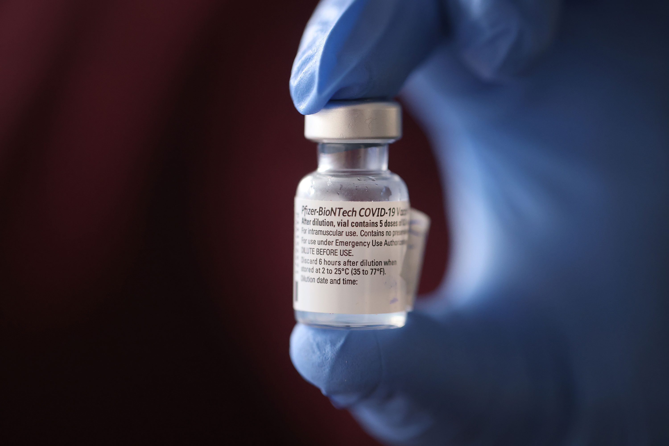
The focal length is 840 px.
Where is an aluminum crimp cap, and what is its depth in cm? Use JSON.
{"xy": [355, 122], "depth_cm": 11.5}
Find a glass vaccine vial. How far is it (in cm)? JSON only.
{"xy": [353, 223], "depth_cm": 11.5}
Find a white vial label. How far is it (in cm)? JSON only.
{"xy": [350, 257], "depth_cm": 11.6}
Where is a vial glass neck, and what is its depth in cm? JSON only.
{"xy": [352, 158], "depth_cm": 12.0}
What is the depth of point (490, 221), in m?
0.15
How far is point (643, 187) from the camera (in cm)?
13.2
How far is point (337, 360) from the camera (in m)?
0.12
